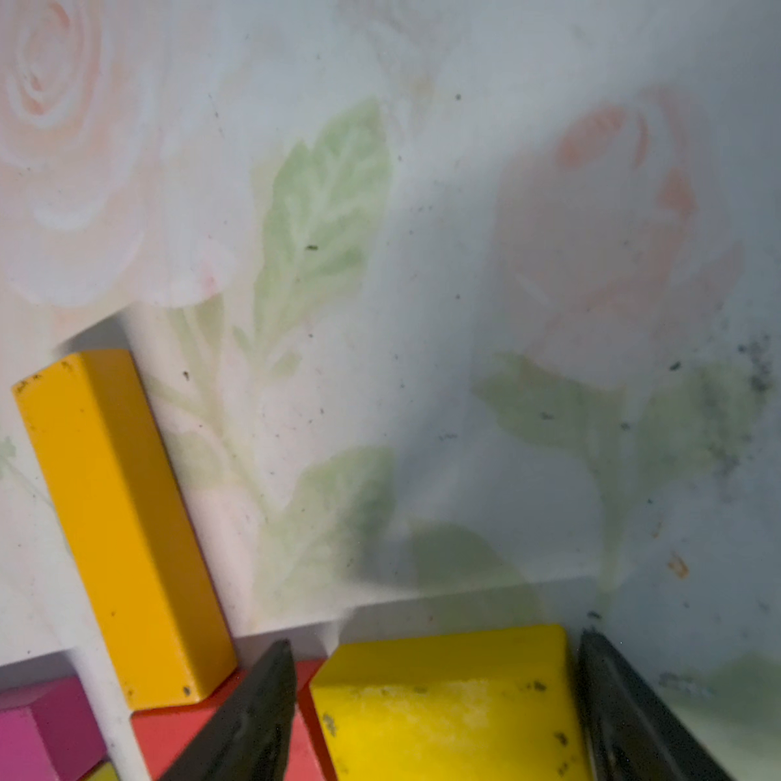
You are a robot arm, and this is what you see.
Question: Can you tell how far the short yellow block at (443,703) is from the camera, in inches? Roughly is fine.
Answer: 4

